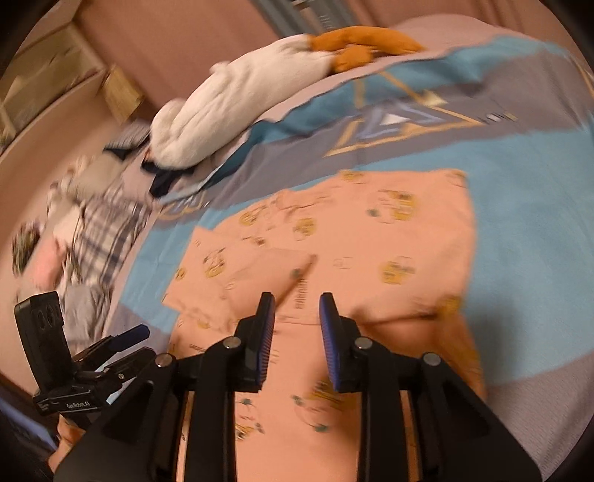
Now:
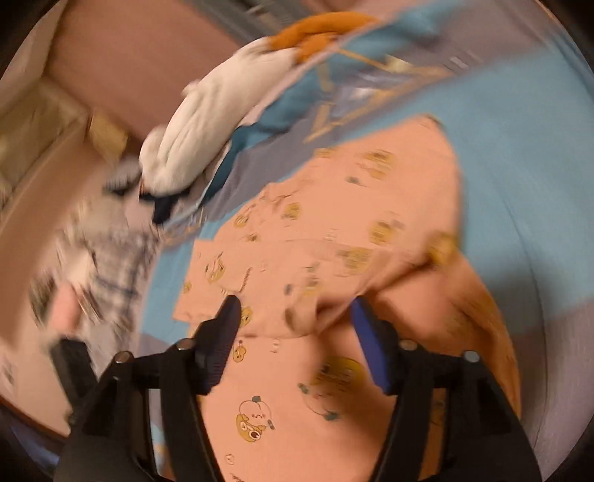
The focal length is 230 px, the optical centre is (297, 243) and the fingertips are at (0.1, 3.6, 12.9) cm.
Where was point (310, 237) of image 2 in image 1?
[321, 258]
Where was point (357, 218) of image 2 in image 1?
[371, 252]
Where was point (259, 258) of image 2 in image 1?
[264, 265]
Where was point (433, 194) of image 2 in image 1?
[446, 250]
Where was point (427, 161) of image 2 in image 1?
[448, 216]
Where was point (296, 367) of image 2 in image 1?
[292, 379]
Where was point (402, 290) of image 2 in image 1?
[400, 327]
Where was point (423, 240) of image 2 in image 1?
[431, 293]
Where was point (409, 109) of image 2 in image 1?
[438, 152]
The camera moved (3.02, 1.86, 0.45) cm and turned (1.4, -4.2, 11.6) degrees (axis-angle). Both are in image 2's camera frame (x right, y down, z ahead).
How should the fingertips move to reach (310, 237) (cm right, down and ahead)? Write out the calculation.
In image 1: (321, 258)
Lens distortion: small
Corrected for the turn = (321, 258) rotated by (-1.4, 4.2, -11.6) degrees = (341, 257)
Shift in x = 341 − 310 = 31 px
Pixels from centre = 341 − 297 = 44 px
Depth = (focal length × move right − pixels from centre × move ahead) / shift = (230 × 3.02 − 44 × 0.45) / 31 = (694.6 − 19.8) / 31 = 674.8 / 31 = 21.8 cm
Right of the camera = (x − centre x) × depth / focal length = (310 − 297) × 21.8 / 230 = 1.2 cm
Down from the camera = (y − centre y) × depth / focal length = (237 − 243) × 21.8 / 230 = -0.6 cm
Offset = (right, down, depth) − fingertips = (1.2, -0.6, 21.8) − (0.1, 3.6, 12.9) = (1.1, -4.2, 8.9) cm
Between the fingers? no
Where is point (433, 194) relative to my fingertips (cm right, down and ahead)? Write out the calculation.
In image 1: (446, 250)
Lens distortion: too large to triangulate
Estimated depth ≈ 13.2 cm
Right of the camera ≈ 9.1 cm
Down from the camera ≈ -3.3 cm
Offset = (right, down, depth) − fingertips = (9.1, -3.3, 13.2) − (0.1, 3.6, 12.9) = (9.0, -6.9, 0.3) cm
Between the fingers? no
